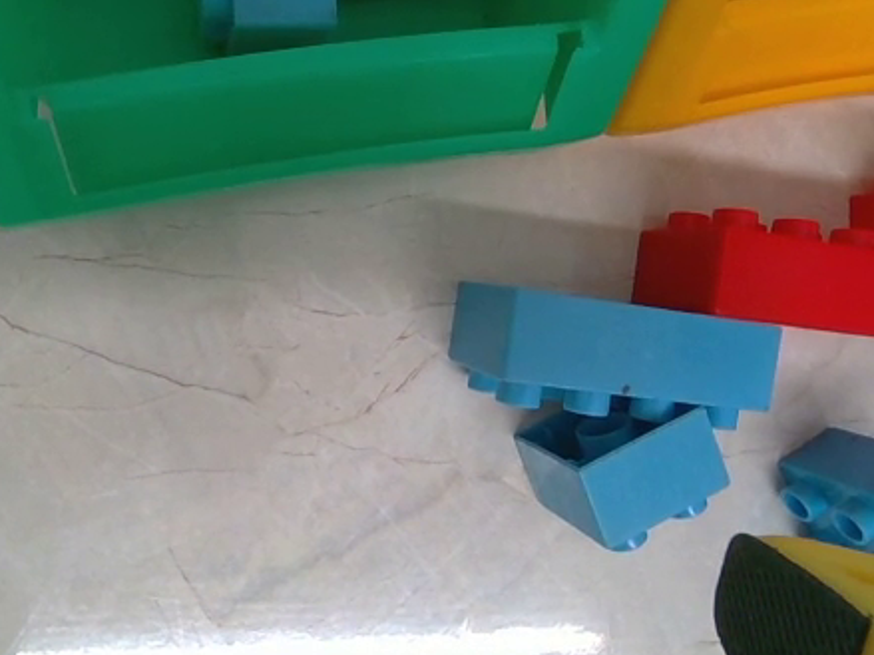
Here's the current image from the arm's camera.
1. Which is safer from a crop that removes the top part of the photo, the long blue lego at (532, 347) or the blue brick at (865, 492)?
the blue brick
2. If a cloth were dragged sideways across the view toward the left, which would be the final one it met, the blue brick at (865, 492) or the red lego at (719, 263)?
the red lego
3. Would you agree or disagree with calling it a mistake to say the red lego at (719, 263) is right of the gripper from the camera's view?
disagree
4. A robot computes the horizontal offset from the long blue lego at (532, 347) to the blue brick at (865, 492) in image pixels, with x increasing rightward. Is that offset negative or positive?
positive
